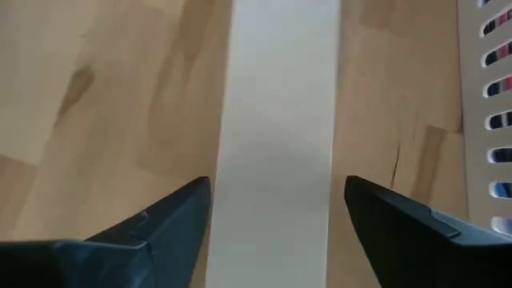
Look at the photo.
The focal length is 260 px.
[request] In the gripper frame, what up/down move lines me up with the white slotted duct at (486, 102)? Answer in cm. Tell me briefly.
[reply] It's 3.2 cm up.
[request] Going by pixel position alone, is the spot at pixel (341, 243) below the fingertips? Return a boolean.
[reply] True.
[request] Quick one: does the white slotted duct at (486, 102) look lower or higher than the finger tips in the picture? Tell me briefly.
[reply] The white slotted duct at (486, 102) is higher in the picture.
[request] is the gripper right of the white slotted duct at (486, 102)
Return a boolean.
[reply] False
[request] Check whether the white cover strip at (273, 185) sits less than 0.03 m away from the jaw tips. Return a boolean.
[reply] True
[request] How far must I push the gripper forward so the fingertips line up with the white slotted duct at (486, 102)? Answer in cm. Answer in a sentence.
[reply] Ignoring sideways offset, the white slotted duct at (486, 102) is ahead of the fingertips along the tool axis by 2.5 cm.
